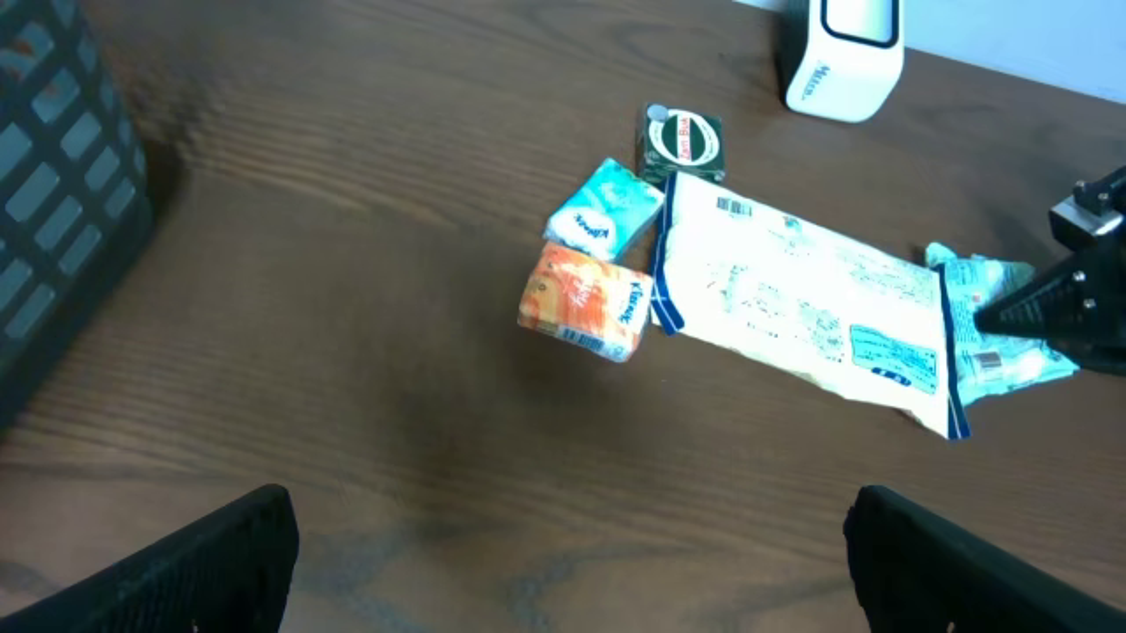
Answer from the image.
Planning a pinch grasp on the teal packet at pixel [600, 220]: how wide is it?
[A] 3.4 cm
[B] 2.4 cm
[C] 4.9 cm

C

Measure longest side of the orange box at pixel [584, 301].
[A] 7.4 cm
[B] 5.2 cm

A

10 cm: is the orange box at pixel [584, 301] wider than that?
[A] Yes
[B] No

B

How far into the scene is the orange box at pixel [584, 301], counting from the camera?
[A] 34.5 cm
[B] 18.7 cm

A

